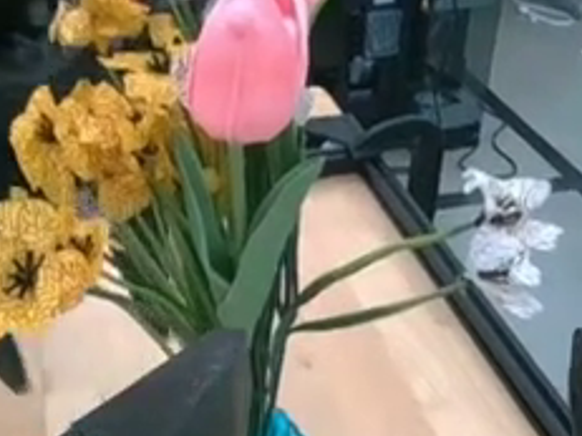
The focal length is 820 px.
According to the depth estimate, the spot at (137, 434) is 73 mm from the camera.
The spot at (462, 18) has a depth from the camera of 2346 mm.
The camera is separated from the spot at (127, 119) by 243 mm.
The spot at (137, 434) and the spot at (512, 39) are 3485 mm apart.
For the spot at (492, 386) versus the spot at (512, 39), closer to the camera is the spot at (492, 386).
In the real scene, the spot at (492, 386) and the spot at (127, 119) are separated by 392 mm, point to point.
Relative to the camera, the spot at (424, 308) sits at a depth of 622 mm.
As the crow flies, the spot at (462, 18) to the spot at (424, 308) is 1884 mm.
